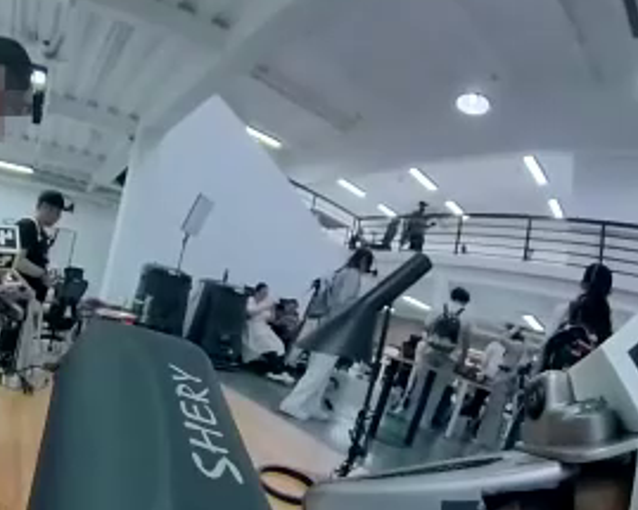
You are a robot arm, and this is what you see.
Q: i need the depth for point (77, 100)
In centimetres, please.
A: About 353.6 centimetres
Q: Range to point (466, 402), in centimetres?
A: About 467.4 centimetres
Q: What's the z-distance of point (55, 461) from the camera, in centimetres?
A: About 6.3 centimetres
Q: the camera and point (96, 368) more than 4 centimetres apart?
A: Yes
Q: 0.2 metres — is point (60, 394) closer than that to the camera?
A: Yes
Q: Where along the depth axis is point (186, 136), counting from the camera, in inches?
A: About 163.5 inches
